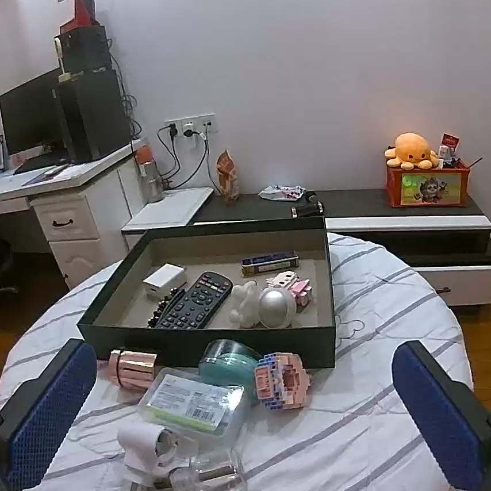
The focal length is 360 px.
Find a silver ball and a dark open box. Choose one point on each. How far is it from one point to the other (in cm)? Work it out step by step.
Silver ball: at (277, 308), depth ≈ 37.2 cm
Dark open box: at (203, 338), depth ≈ 33.4 cm
Offset across the image ≈ 7.9 cm
Depth offset = 37.2 - 33.4 = 3.8 cm
Total distance = sqrt(offset across the image^2 + depth offset^2) = sqrt(7.9^2 + 3.8^2) = 8.8 cm
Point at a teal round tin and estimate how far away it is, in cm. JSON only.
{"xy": [230, 359], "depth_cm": 30.6}
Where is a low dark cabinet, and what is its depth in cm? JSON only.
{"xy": [410, 218], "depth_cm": 121.4}
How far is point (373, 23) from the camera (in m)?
1.164
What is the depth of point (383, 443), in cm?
24.2
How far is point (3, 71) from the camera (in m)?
1.601
